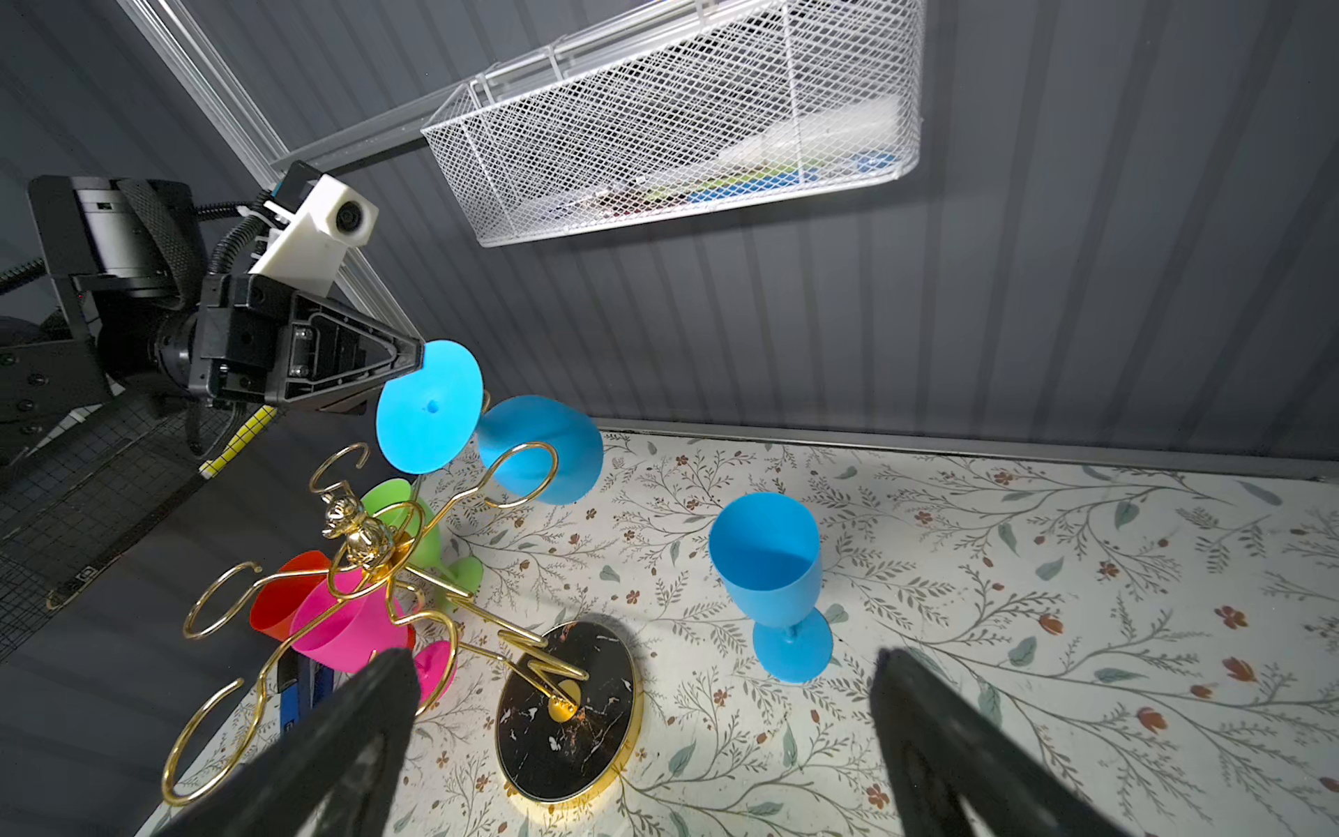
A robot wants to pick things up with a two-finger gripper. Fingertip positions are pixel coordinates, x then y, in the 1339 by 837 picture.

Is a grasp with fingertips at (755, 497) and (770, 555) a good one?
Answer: Yes

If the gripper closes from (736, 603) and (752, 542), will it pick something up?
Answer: No

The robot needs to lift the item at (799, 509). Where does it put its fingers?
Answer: [[719, 586], [826, 558]]

